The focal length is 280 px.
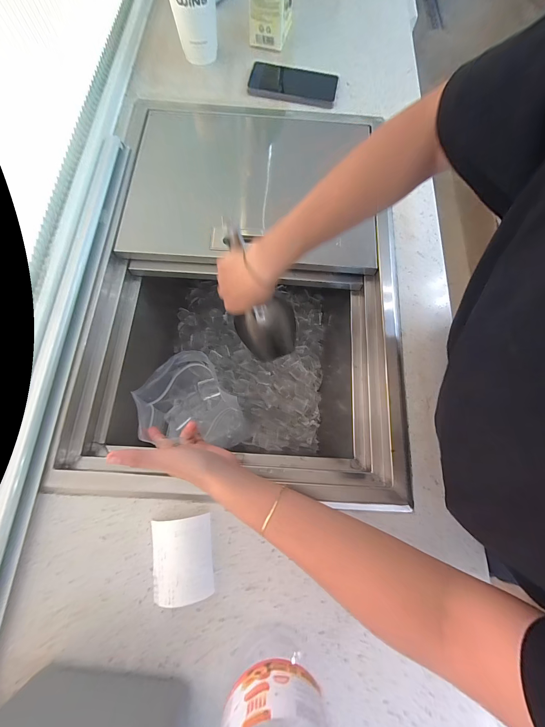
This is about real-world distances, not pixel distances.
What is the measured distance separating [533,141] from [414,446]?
303mm

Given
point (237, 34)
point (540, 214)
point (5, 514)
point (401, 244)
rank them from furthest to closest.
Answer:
point (237, 34) > point (401, 244) > point (5, 514) > point (540, 214)

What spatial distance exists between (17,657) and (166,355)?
494mm

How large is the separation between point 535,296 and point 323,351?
19.01 inches

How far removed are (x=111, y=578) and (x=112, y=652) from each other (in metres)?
0.064

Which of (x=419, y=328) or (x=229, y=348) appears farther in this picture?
(x=229, y=348)

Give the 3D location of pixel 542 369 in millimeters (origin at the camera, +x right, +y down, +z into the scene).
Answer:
(170, 4, 177)

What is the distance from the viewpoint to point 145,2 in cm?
55.7

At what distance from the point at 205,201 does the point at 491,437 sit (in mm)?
678

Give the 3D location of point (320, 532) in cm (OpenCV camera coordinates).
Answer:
(4.2, 15.0, 24.9)

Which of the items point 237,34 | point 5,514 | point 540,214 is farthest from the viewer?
point 237,34

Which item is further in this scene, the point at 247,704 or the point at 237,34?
the point at 237,34

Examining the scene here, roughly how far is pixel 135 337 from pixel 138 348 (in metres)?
0.026

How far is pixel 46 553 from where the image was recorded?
0.308 metres

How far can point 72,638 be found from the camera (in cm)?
28.7

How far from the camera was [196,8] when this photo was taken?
1.461 feet

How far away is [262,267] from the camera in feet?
1.013

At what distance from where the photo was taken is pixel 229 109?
497 mm

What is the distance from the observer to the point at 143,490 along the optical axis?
12.86 inches

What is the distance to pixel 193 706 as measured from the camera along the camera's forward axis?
27.3cm

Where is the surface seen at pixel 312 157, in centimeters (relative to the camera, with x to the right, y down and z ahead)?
(7.8, -40.6, 55.4)

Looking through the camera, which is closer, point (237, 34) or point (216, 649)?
point (216, 649)

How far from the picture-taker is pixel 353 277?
43.5cm
